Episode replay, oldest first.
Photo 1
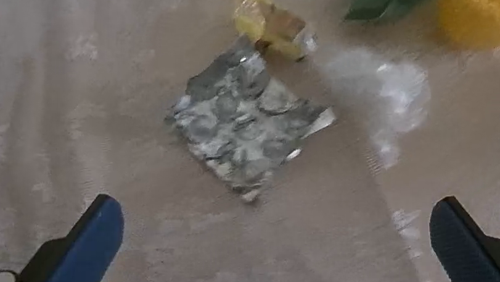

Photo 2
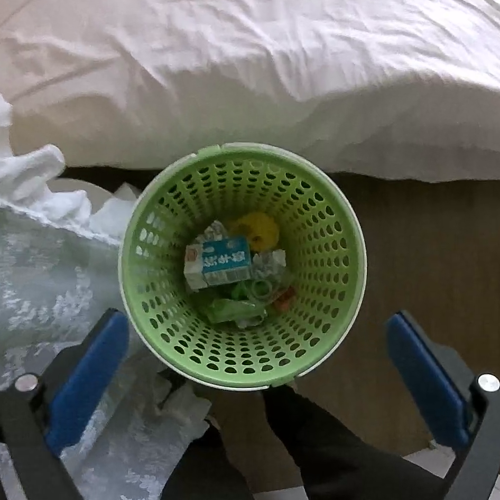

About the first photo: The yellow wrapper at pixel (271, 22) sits 25 centimetres from the camera.
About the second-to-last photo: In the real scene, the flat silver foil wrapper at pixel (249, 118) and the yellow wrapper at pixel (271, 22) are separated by 7 centimetres, point to point.
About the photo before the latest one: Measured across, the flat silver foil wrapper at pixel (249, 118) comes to 7 centimetres.
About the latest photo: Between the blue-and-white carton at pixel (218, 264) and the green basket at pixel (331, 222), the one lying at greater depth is the blue-and-white carton.
